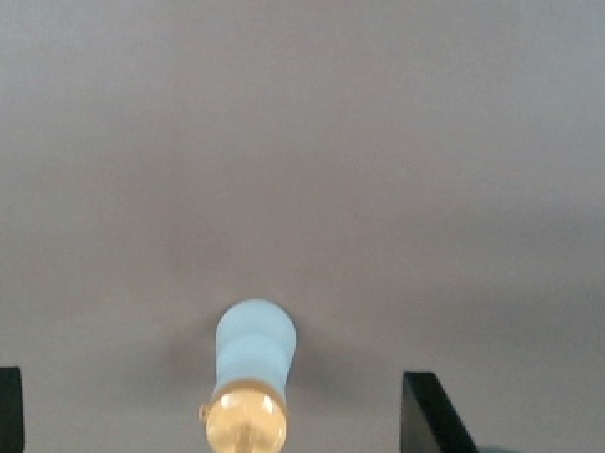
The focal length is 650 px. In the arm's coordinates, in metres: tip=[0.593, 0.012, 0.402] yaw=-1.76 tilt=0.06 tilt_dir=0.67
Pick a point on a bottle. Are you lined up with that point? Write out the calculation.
Bottle: pixel (249, 380)
Going straight down, the gripper lands at: (264, 183)
Gap right in the image ~ -0.007 m
Gap up in the image ~ -0.116 m
Image right, in the arm's axes = (cos(yaw), sin(yaw)) = (cos(-1.76), sin(-1.76)) = (-0.188, -0.982)
Image up, in the arm's axes = (-sin(yaw), cos(yaw)) = (0.982, -0.188)
Move = gap right * image right + gap up * image up = -0.007 * (-0.188, -0.982) + (-0.116) * (0.982, -0.188) = (-0.113, 0.029) m
Target = tip + move = (0.593, 0.012) + (-0.113, 0.029) = (0.480, 0.041) m
Distance to move = sqrt((-0.113)**2 + 0.029**2) = 0.117 m
Lined up (within 0.02 m)? 0.117 >= 0.02, so no
